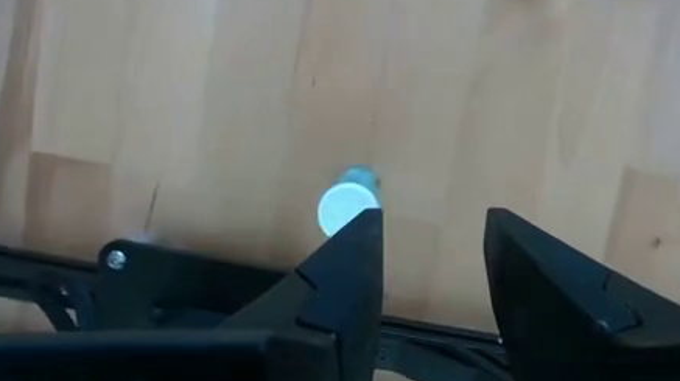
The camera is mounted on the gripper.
- To grab the white cap at [347, 198], do I steer left or right?
= left
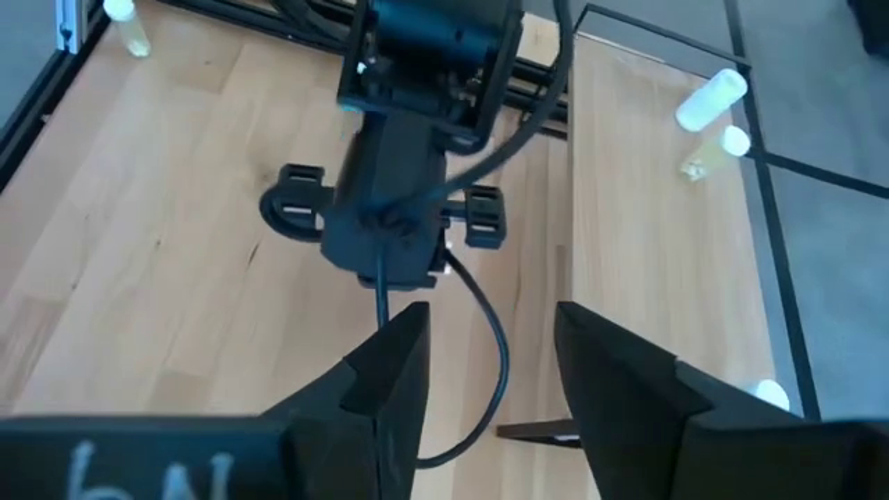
- To grab the small bottle at [727, 146], do I steer left or right?
= right
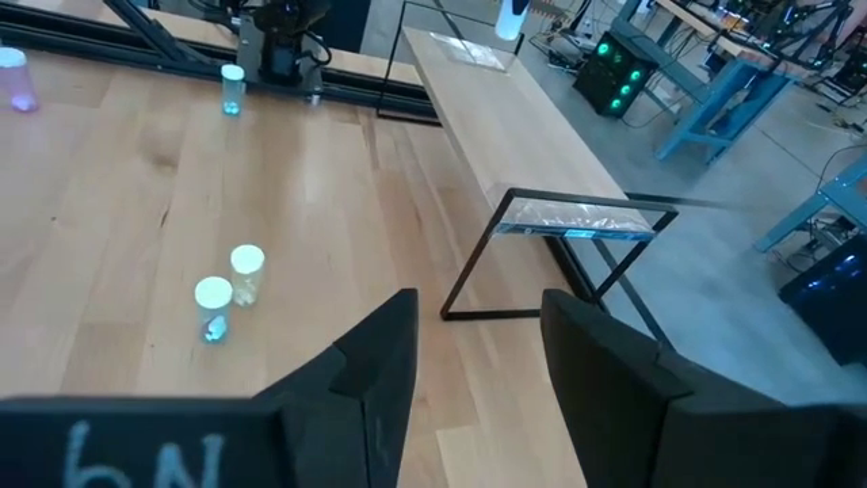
- To grab the white cap at [214, 286], do I steer left or right?
= left
